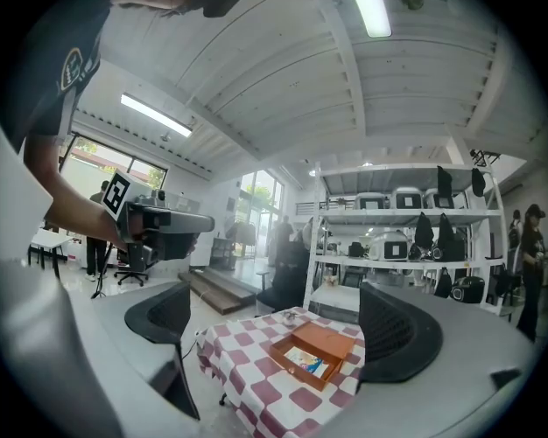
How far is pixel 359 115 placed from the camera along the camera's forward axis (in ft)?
4.16

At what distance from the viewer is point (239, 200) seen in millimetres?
4651

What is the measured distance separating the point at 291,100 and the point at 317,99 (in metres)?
0.33

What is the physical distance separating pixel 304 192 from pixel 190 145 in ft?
15.37

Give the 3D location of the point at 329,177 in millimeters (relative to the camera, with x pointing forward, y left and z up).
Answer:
(1325, -595, 441)

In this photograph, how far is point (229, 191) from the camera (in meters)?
4.21

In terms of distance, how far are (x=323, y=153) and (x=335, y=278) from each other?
183.8 cm

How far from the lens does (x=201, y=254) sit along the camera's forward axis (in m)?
3.03

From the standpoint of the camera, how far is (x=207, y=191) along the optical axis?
355.7cm

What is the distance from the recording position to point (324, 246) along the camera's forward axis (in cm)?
158.9

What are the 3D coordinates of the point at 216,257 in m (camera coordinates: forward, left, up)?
(3.618, 1.677, -1.129)

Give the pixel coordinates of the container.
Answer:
[318, 347]

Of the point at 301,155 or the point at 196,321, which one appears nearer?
the point at 196,321

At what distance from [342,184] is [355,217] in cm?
49.4

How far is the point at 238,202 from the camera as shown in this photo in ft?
14.78

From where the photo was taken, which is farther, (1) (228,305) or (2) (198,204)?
(2) (198,204)

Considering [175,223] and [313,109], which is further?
[313,109]

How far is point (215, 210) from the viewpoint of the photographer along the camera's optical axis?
3762 mm
